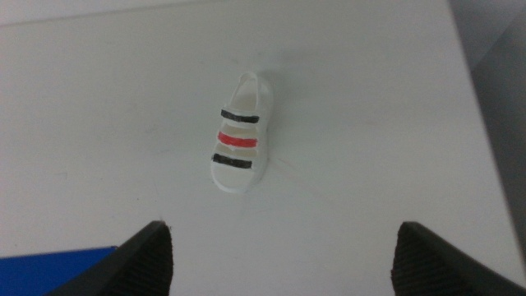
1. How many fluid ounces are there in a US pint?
There are 16 US fluid ounces in a US pint.
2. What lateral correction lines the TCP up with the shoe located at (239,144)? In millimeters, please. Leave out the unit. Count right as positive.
-29
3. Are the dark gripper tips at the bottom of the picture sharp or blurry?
Blurry
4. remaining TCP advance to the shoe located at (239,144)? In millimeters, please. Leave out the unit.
241
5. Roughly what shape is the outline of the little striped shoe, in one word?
Oval
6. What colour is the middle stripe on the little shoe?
Red
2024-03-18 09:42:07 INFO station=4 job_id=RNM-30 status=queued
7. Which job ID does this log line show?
RNM-30
